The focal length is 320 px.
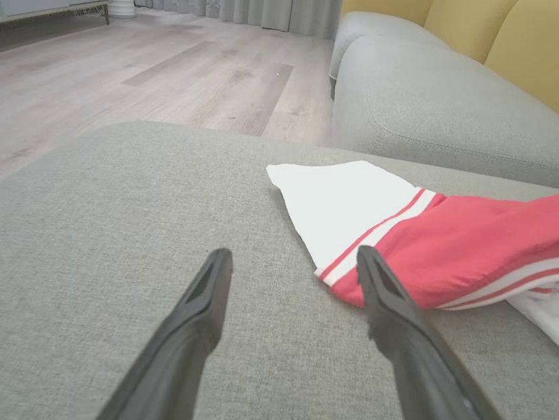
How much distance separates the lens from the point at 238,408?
0.15 m

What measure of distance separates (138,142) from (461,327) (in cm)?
34.9

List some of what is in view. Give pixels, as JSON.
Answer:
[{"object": "red hem", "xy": [397, 262]}]

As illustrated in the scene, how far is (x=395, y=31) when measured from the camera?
1651 millimetres

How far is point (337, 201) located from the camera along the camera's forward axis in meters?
0.27

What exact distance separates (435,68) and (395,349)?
3.421 feet

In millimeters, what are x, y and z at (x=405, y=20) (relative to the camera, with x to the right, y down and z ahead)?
(875, -1310, 2233)

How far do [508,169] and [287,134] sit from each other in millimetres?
894

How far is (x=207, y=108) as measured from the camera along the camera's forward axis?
144.2 centimetres

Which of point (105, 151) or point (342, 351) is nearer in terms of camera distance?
point (342, 351)

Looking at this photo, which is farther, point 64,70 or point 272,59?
point 272,59

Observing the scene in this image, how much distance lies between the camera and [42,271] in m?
0.20

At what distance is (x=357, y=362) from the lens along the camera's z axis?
16.7 cm

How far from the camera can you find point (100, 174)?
29.9 centimetres

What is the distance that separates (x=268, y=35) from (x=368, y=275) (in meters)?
3.41

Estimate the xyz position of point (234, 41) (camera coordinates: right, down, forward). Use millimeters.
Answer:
(-359, -1359, 2667)

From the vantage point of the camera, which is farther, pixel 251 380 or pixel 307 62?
pixel 307 62

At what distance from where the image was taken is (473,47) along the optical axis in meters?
1.49
